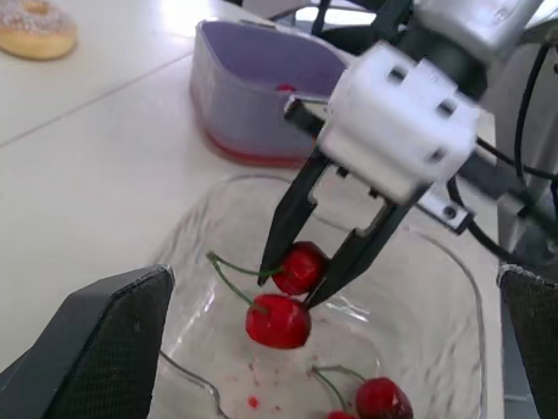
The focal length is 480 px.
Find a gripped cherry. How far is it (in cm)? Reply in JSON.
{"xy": [305, 266], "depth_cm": 23.8}
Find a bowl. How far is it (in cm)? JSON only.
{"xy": [239, 406], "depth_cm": 24.5}
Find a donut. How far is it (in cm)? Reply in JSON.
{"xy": [28, 26], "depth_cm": 43.3}
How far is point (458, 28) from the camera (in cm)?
18.3
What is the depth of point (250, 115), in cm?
38.5
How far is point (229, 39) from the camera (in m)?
0.476
